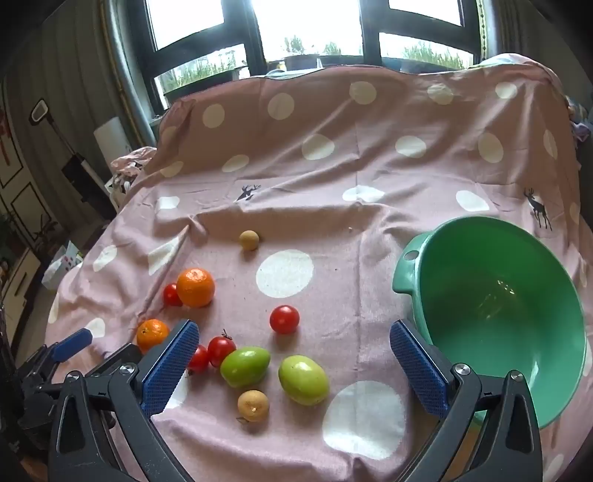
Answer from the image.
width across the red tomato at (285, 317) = 27 mm
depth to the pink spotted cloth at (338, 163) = 391 mm
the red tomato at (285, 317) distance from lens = 203 mm
